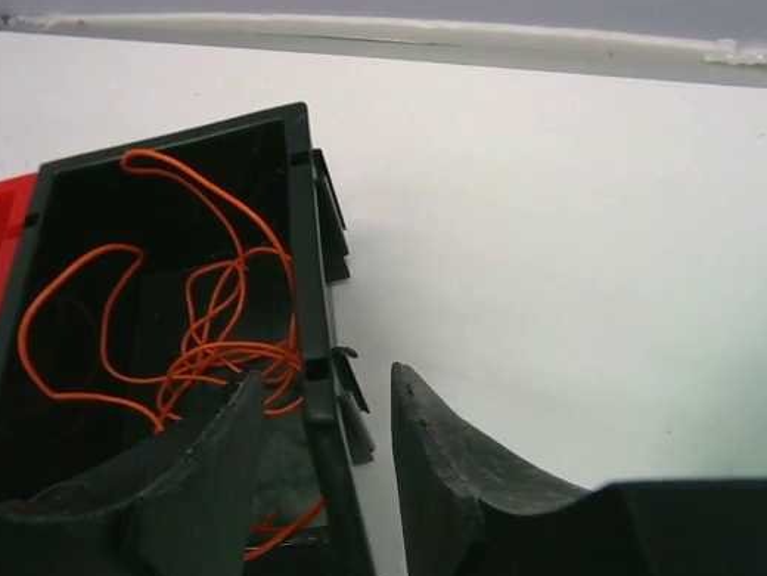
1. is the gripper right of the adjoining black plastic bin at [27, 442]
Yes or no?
yes
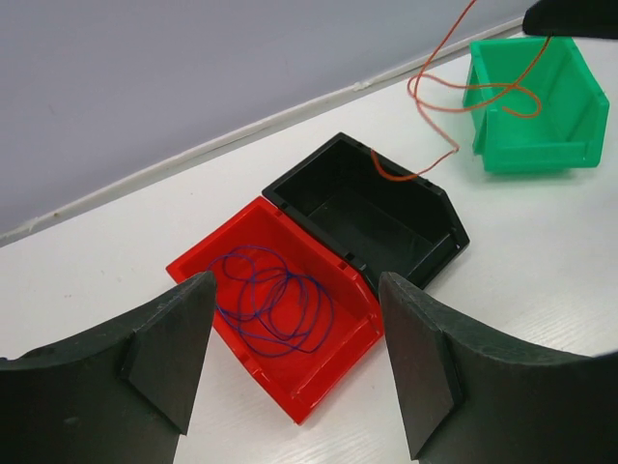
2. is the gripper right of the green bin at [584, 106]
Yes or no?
no
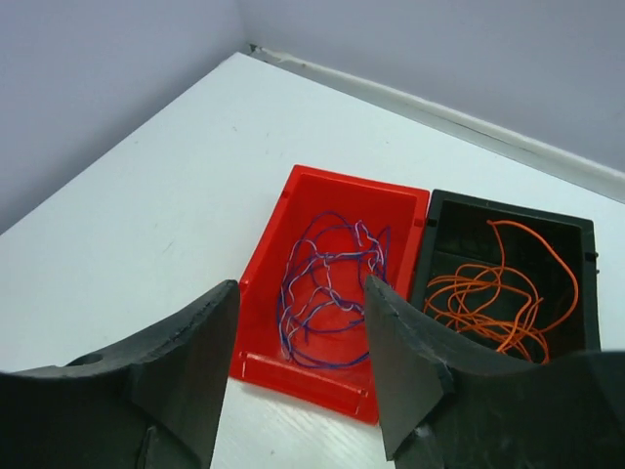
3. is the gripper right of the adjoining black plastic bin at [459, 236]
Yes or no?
no
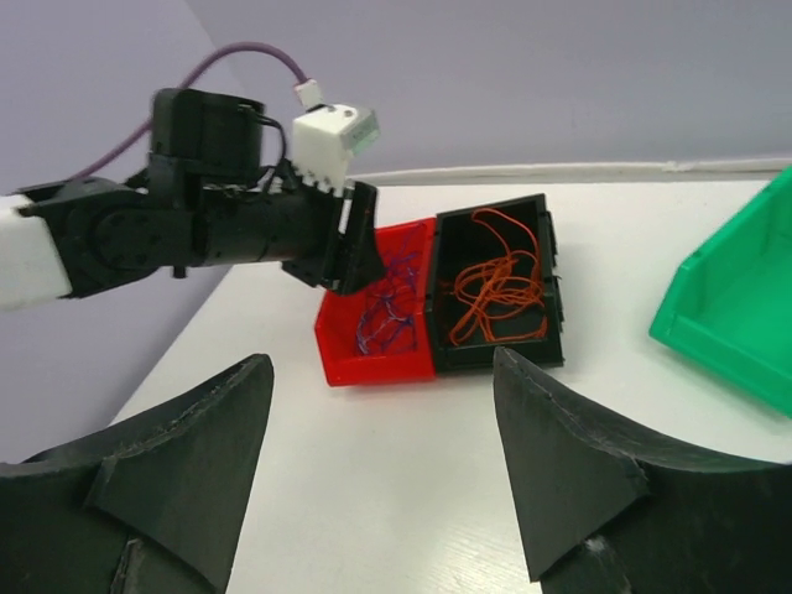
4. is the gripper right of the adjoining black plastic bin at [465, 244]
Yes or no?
no
